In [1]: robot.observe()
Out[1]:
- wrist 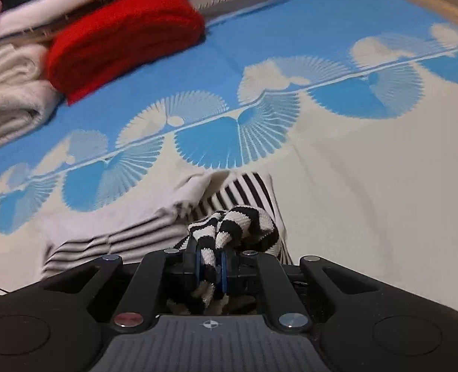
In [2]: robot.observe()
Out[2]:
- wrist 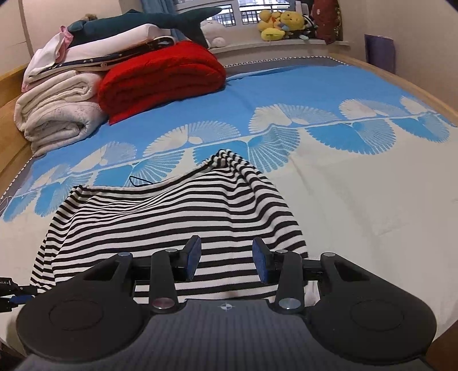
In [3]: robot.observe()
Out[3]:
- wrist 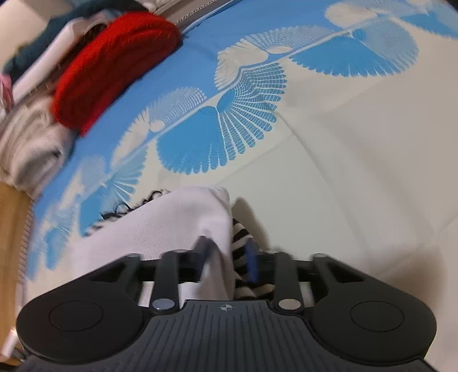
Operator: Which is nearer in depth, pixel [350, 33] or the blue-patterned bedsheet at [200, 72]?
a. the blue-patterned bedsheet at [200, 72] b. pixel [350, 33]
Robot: b.
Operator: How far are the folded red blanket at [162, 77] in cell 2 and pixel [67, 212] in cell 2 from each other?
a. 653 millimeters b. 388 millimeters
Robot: a.
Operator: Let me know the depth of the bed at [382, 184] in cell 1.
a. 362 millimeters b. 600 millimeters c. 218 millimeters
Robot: a.
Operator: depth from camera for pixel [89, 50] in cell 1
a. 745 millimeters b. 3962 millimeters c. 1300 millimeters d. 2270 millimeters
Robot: a.
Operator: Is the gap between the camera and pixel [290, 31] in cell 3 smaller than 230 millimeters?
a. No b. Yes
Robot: a.
